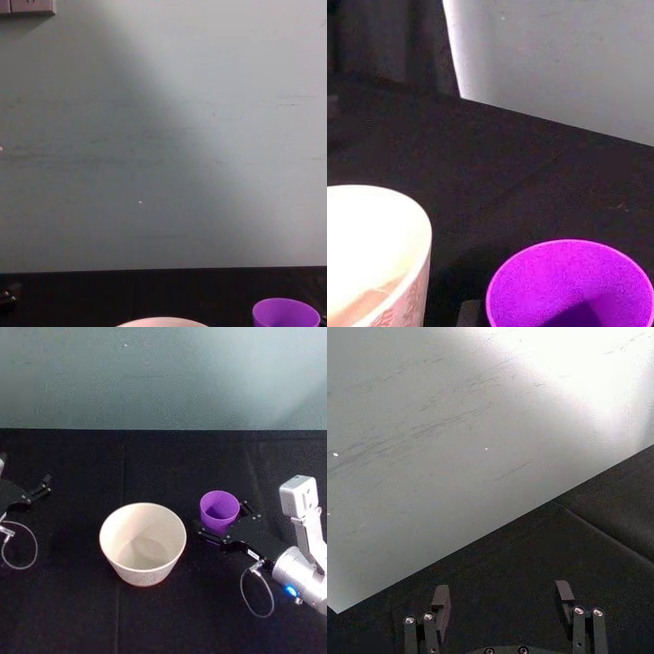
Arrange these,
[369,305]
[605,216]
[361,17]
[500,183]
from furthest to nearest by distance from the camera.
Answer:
1. [361,17]
2. [500,183]
3. [605,216]
4. [369,305]

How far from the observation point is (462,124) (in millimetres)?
531

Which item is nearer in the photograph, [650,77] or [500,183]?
[500,183]

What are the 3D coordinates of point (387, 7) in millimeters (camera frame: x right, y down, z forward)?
(-220, -335, 880)

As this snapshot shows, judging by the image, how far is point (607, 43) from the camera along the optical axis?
73.3 centimetres

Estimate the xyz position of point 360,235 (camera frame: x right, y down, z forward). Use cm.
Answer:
(-8.1, 4.6, 26.2)

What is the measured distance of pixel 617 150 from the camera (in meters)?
0.420

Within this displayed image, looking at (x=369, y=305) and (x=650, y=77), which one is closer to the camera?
(x=369, y=305)

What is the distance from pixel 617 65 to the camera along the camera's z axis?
0.736 m

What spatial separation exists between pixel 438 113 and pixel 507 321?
44.7 cm

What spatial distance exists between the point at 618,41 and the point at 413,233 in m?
0.620

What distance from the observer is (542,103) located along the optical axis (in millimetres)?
908

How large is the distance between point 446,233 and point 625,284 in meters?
0.211

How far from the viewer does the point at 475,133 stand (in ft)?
1.645

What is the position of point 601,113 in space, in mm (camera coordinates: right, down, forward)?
(229, -104, 805)

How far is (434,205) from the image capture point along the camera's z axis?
1.241 ft

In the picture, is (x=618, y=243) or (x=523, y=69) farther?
(x=523, y=69)

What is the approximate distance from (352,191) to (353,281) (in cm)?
6.1

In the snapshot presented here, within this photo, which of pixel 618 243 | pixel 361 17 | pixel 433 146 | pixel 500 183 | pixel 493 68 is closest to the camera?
pixel 618 243

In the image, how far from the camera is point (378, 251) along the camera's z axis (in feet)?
0.858

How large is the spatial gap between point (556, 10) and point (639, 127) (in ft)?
0.935

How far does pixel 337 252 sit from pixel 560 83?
67.3cm

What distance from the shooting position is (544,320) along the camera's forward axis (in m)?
0.168
